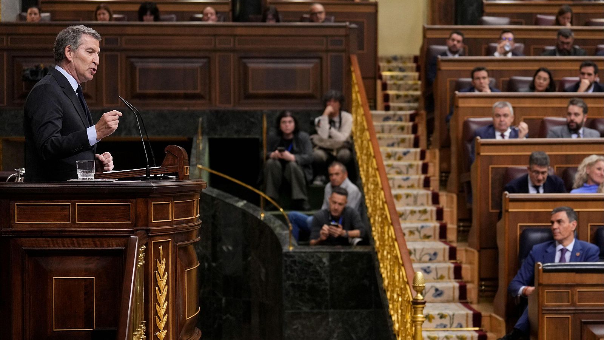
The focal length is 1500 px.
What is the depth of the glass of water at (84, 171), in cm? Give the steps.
Edges: (85, 160), (85, 180)
True span parallel to the image plane ~ 6.3 cm
Span in the image = 180 - 160 = 20 px
Depth = focal length * true span / span in the image = 1500 * 6.3 / 20 = 472.5 cm
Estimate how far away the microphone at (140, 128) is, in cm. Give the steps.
Edges: (120, 96), (149, 178)
True span parallel to the image plane ~ 29.3 cm
Span in the image = sqrt((149 - 120)**2 + (178 - 96)**2) = 87 px
Depth = focal length * true span / span in the image = 1500 * 29.3 / 87 = 505.2 cm
